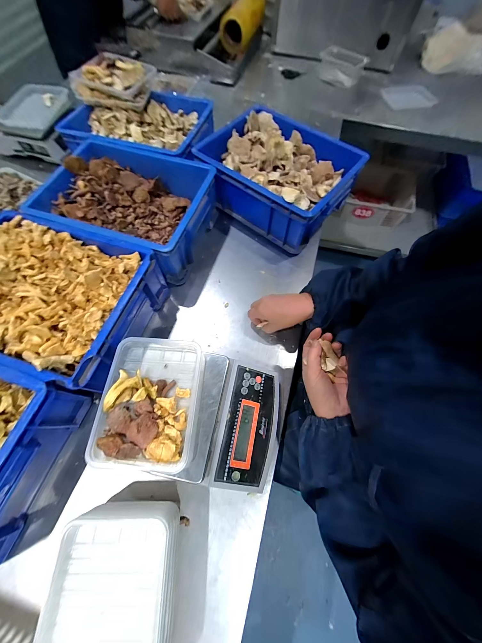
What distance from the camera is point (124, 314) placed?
0.396 metres

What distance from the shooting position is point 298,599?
85.3cm

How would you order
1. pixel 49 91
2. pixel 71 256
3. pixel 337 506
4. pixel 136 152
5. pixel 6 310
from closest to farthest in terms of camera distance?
1. pixel 337 506
2. pixel 6 310
3. pixel 71 256
4. pixel 136 152
5. pixel 49 91

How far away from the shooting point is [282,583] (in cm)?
87.1

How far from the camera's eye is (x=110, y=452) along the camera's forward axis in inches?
12.50

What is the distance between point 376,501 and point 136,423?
0.927 feet

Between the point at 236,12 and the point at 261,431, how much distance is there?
158.3 centimetres

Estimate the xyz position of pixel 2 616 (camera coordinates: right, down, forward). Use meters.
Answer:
(-0.326, 0.403, 0.318)

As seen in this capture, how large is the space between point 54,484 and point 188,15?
6.231 ft

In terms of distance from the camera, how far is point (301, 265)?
1.851 feet

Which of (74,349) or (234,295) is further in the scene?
(234,295)

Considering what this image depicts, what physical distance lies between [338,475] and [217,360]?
22.0 cm

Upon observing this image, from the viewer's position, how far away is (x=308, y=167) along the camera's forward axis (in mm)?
595

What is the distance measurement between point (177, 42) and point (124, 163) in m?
0.836

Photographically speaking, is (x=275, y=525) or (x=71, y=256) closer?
(x=71, y=256)

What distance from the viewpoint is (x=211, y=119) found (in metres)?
0.662

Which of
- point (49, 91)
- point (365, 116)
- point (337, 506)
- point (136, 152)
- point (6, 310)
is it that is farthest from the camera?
point (365, 116)

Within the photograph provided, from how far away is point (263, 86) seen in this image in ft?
3.599

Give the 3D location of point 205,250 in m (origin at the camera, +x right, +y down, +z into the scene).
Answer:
(-0.091, -0.180, 0.591)

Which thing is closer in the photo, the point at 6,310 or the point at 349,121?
the point at 6,310

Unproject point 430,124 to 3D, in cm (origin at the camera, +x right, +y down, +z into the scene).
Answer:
(71.0, -73.6, 87.0)

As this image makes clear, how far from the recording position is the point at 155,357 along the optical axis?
38.0 cm

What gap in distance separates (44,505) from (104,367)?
227mm
